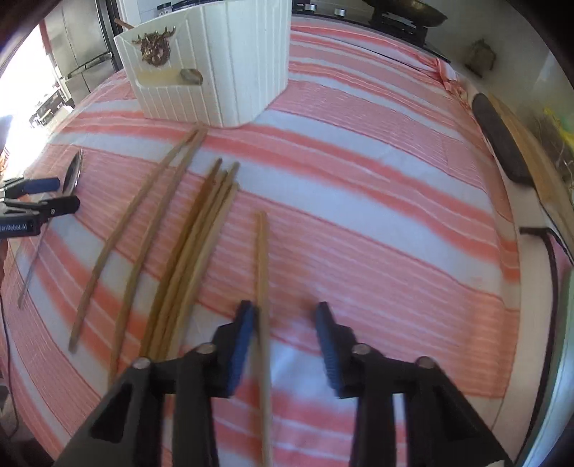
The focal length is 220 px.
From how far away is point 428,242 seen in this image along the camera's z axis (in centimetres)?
13.9

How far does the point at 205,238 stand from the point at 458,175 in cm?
24.0

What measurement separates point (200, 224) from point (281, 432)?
141mm

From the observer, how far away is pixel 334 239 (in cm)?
13.9

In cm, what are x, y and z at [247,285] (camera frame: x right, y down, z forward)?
(-2.1, 2.2, 12.7)

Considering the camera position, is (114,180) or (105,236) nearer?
(105,236)

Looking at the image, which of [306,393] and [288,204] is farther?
[288,204]

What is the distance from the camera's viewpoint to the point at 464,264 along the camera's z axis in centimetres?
13.1

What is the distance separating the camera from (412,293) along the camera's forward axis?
0.126 m

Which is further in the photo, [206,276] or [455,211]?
[455,211]

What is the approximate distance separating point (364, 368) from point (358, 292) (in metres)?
0.064

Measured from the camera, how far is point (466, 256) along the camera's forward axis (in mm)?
133

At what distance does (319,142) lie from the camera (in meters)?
0.173

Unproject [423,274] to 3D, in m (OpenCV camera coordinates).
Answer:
(0.098, 0.018, 0.130)

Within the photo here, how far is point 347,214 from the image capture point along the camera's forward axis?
0.146 m

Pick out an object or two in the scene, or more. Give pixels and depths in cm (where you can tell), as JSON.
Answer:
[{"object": "utensil holder", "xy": [222, 64], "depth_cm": 11.7}, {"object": "spoon", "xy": [72, 172]}, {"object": "single chopstick", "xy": [262, 272], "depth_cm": 12.8}]

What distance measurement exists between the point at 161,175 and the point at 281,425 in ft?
0.655

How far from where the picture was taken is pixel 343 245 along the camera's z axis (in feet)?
0.451
